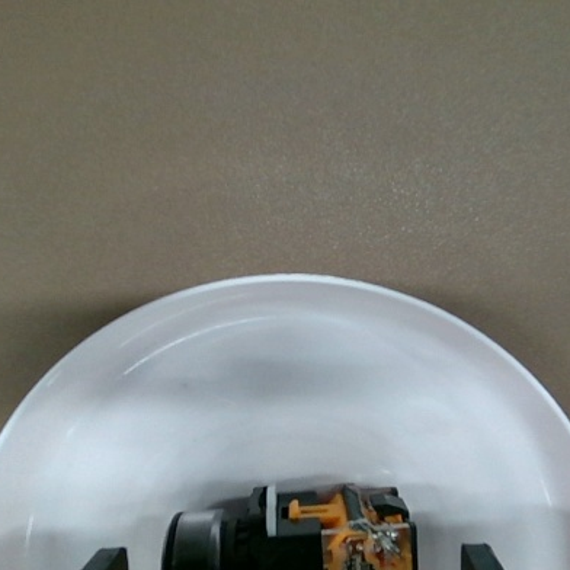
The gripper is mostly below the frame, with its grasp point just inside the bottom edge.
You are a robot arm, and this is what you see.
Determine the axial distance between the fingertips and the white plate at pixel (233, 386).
0.6 centimetres
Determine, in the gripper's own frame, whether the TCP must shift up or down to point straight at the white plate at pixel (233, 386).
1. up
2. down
1
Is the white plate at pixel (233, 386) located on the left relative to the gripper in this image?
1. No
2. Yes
2
